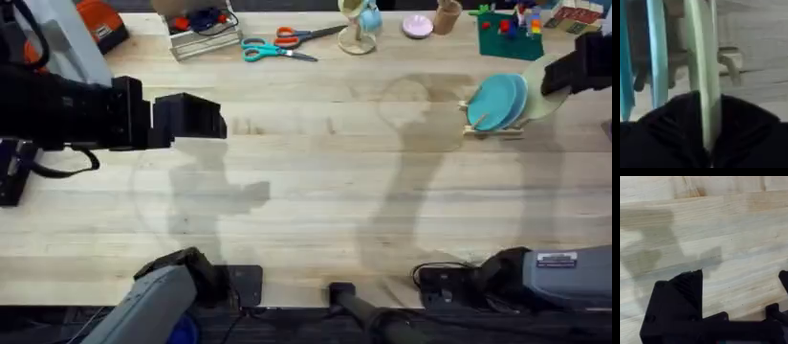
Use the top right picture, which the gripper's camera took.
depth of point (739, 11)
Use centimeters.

Point (739, 11) sits about 31.5 cm away.

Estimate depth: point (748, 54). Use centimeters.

32.9 cm, roughly.

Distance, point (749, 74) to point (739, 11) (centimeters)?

approx 6.2 cm

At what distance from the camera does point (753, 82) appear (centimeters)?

It's roughly 33.8 cm from the lens.

